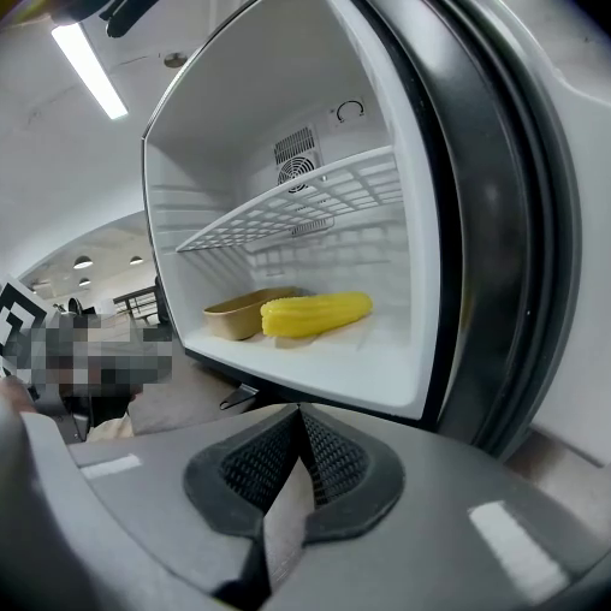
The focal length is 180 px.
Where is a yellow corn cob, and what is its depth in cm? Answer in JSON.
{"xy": [294, 318], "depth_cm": 21.6}
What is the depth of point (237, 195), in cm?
38.6
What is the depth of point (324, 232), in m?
0.318
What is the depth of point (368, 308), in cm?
26.3
